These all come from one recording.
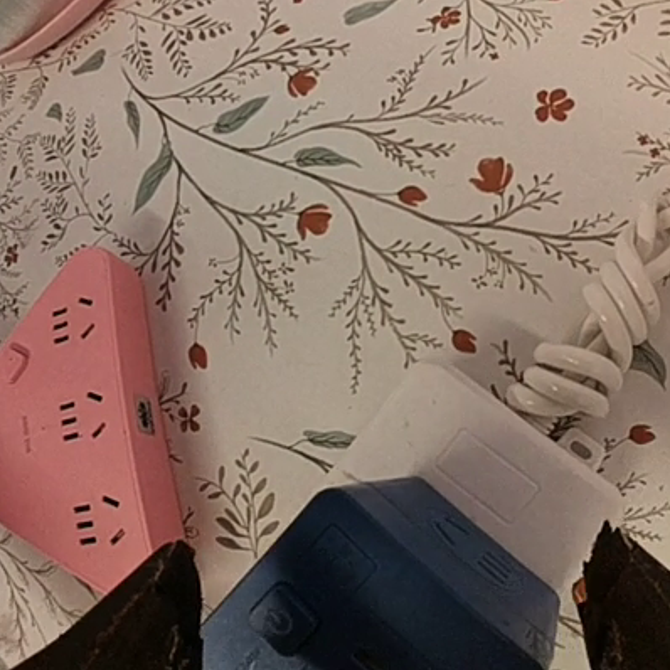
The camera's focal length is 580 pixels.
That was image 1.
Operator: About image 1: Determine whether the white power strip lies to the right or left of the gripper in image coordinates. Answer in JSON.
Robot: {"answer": "right"}
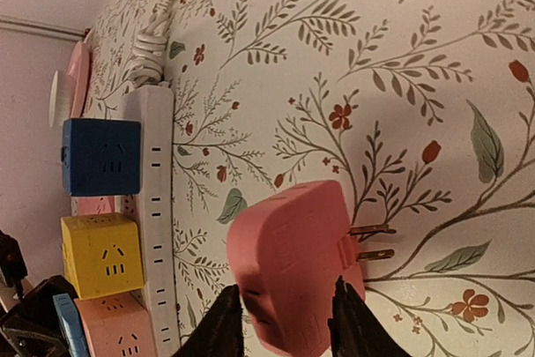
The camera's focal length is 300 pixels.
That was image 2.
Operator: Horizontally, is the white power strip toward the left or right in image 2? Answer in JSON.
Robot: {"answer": "left"}
